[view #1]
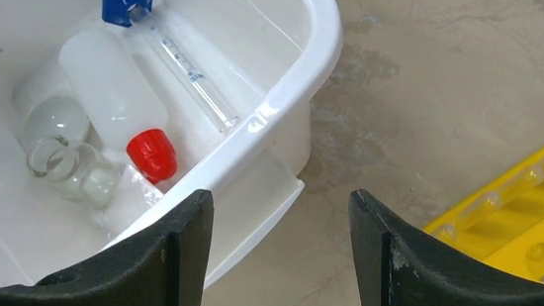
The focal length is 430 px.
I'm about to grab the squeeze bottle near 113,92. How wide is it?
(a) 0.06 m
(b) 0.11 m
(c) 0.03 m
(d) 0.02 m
(a) 0.06 m
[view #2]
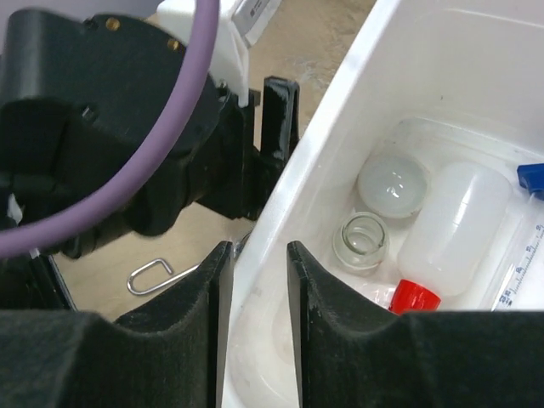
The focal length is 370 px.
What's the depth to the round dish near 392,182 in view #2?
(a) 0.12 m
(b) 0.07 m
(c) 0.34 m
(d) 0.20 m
(c) 0.34 m
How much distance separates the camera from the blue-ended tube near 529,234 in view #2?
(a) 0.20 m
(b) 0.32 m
(b) 0.32 m
